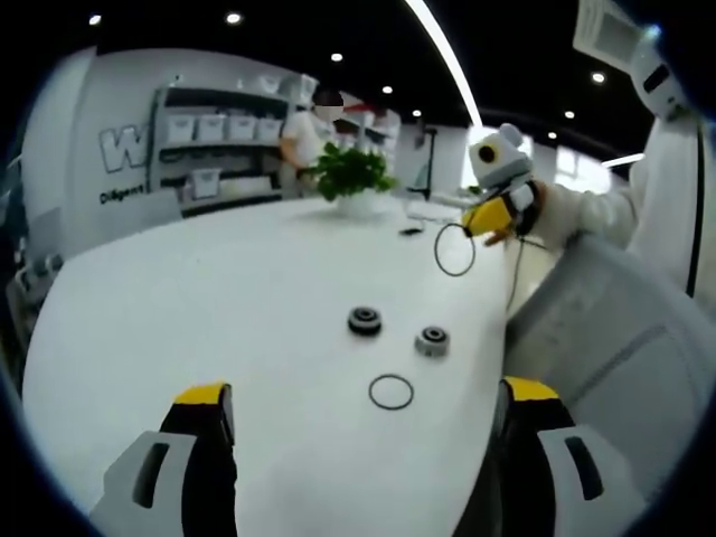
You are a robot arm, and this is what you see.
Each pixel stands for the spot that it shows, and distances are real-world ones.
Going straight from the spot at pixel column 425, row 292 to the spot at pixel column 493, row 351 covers 167 mm.
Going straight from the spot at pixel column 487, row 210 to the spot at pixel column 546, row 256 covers 4588 mm.
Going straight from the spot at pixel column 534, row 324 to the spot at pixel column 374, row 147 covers 4199 mm.
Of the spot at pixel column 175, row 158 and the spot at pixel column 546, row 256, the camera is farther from the spot at pixel column 546, row 256.
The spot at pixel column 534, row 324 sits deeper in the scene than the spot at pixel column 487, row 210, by 99 mm.
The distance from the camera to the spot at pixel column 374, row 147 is 3788 mm.
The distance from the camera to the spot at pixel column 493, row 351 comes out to 266 mm.
